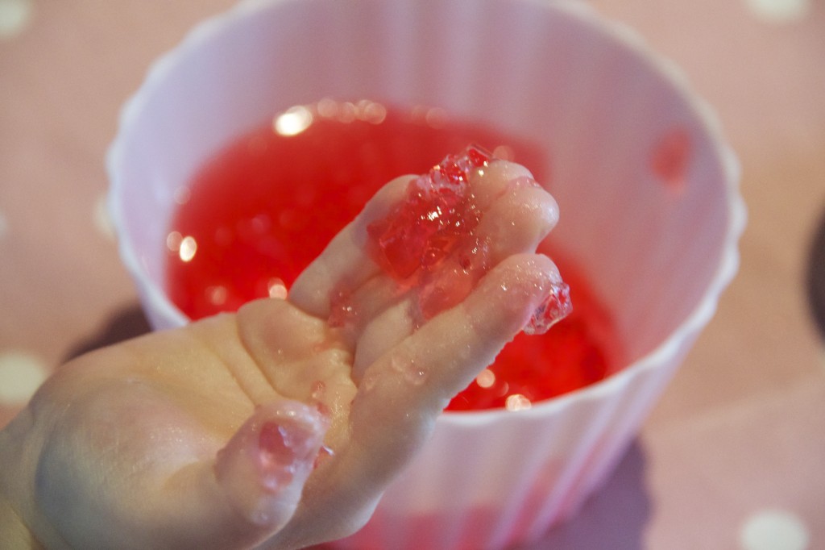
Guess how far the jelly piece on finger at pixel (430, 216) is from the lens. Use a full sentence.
In this image, the depth of the jelly piece on finger at pixel (430, 216) is roughly 227 mm.
